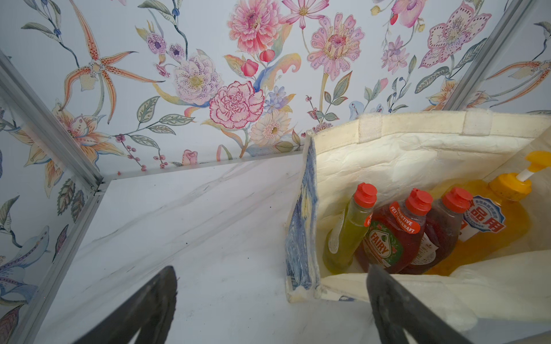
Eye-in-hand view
[INFO] camera range to the spot at pixel (281, 72): 508 mm
[INFO] depth reading for the spot at pixel (62, 132): 469 mm
[INFO] the spot at pixel (138, 322)-to-spot at pixel (281, 310) depth gap: 280 mm
